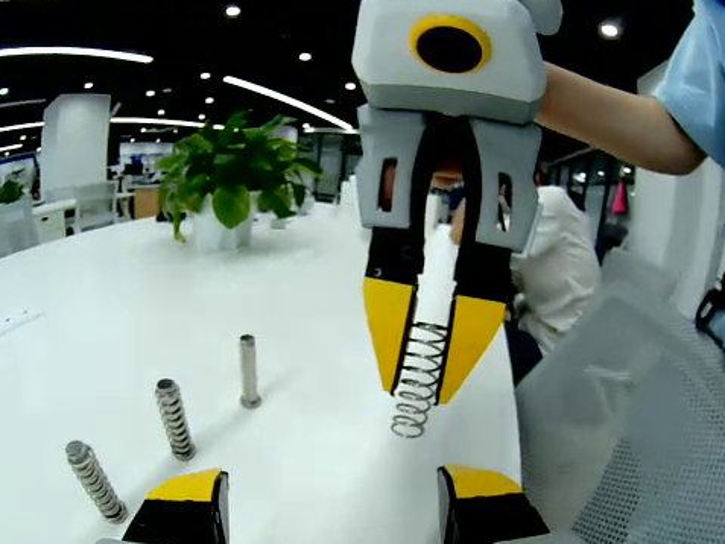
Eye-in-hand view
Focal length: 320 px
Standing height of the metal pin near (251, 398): 58 millimeters
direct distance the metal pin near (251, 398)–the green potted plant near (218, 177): 472 millimeters
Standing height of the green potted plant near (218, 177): 243 millimeters
